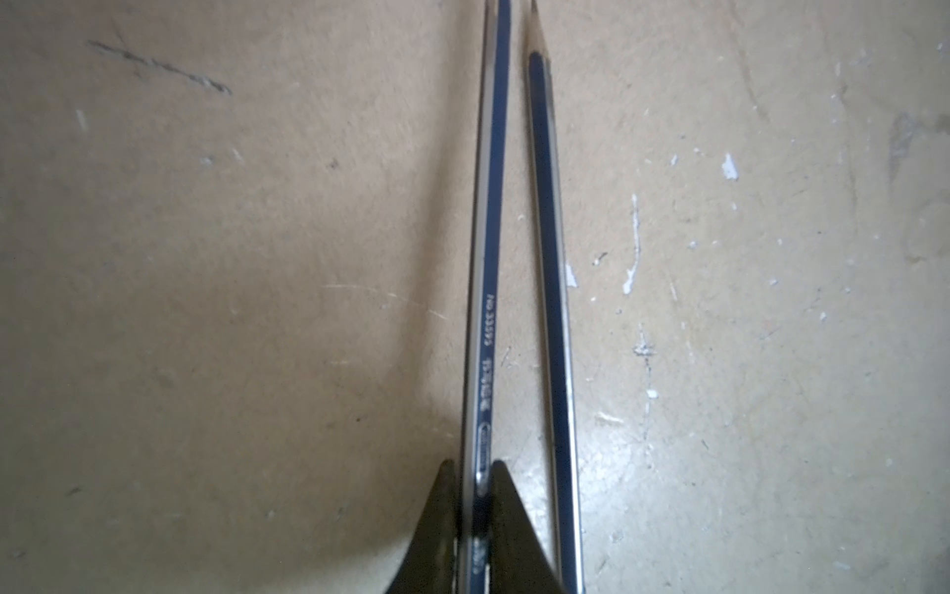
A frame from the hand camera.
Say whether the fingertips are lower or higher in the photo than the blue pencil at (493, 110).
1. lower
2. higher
1.
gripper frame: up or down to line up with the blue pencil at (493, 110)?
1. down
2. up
2.
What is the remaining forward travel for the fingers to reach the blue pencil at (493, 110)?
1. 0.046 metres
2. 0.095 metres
1.
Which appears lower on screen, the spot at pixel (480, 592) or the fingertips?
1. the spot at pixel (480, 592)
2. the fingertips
1.
